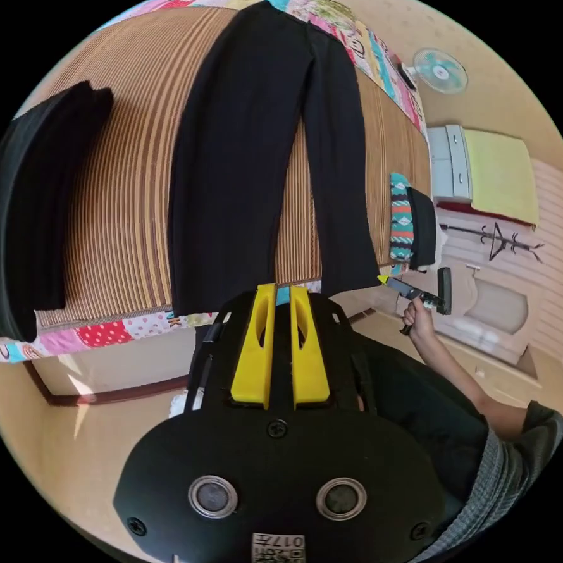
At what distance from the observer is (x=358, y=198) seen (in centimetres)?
45.5

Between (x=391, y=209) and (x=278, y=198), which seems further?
(x=391, y=209)

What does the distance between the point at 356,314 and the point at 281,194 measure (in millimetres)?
1919

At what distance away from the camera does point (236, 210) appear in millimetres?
279

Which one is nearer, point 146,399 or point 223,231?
point 223,231

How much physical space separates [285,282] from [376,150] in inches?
21.31

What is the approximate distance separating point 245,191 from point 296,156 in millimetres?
157

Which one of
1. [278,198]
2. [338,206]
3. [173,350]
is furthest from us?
[173,350]

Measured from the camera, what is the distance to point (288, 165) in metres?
0.326

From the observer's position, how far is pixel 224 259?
0.952 feet

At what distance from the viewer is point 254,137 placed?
0.254m

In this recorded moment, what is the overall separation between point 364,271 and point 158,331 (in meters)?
0.547

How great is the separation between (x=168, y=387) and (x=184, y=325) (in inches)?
41.07

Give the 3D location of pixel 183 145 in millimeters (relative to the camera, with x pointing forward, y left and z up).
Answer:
(201, 149, 209)

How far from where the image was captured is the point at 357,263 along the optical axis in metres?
0.489

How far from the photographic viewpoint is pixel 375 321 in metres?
1.873

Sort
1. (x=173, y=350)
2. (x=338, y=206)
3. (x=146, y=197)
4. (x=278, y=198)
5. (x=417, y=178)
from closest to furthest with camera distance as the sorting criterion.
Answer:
(x=146, y=197) < (x=278, y=198) < (x=338, y=206) < (x=417, y=178) < (x=173, y=350)

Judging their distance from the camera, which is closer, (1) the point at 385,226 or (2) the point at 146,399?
(1) the point at 385,226

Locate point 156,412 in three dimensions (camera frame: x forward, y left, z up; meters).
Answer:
(0.781, 0.824, -0.836)

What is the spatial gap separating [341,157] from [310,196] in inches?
6.29

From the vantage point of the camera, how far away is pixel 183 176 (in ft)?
0.720

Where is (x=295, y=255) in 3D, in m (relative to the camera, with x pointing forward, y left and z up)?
(0.397, -0.032, 0.059)

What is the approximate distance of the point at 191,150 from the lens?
0.212 m
